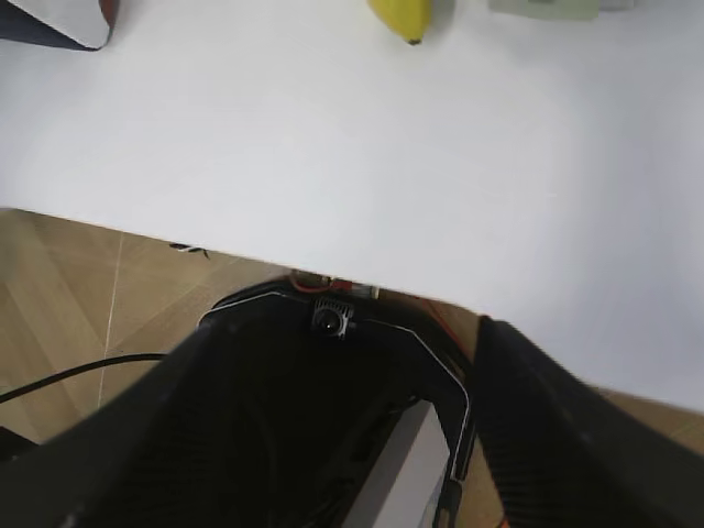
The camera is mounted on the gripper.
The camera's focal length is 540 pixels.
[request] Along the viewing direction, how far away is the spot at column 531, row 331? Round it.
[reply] 29 centimetres
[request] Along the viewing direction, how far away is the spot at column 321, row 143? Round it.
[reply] 32 centimetres
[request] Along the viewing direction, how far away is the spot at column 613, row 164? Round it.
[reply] 28 centimetres
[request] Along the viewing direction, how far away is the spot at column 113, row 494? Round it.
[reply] 7 centimetres
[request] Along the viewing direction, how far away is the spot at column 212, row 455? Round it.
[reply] 11 centimetres
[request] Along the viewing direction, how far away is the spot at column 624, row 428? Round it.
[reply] 8 centimetres
